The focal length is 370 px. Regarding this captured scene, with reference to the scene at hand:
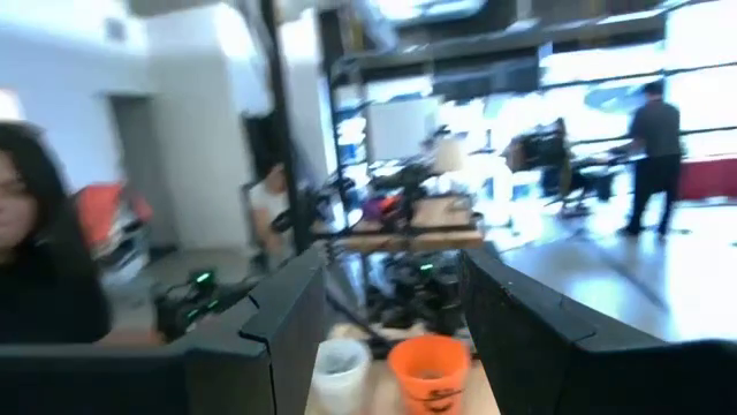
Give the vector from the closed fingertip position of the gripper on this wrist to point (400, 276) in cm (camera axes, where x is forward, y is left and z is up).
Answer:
(78.3, -7.2, -14.9)

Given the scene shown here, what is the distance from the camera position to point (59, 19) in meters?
3.42

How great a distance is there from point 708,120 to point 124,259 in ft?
20.09

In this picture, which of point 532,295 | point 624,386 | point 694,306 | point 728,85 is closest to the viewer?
point 624,386

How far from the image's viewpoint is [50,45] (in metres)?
3.34

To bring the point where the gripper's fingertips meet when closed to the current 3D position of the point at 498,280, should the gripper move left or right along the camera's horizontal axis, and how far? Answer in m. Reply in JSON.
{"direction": "right", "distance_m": 0.019}

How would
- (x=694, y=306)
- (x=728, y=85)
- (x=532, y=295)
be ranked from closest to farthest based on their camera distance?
(x=532, y=295) → (x=694, y=306) → (x=728, y=85)

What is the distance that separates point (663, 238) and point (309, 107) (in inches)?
149.64

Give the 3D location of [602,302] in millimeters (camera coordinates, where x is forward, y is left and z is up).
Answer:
(2601, -1668, -680)

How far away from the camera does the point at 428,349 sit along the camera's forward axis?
87.1 cm

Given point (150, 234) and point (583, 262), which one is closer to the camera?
point (583, 262)

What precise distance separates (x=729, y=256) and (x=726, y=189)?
150.3cm

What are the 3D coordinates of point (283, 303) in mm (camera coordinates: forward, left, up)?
(71, 15, -18)

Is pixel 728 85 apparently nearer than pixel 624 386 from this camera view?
No

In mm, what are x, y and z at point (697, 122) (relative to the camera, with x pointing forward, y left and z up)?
(3929, -3531, 881)

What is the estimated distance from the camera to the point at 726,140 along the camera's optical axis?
3.89 metres

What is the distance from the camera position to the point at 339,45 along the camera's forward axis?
3.86m

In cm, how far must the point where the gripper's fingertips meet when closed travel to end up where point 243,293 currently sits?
109.9

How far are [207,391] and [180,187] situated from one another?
5027mm

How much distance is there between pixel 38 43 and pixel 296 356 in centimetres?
451.0

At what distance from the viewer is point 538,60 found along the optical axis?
4338 millimetres

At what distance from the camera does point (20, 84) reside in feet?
10.19

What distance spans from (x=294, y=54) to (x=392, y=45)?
1.27 meters

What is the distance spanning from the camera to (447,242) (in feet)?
6.39

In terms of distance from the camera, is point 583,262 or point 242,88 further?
point 242,88

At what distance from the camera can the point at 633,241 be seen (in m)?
3.55

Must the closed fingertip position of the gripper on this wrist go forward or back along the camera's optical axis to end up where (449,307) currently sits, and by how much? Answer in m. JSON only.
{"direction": "forward", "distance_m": 0.832}
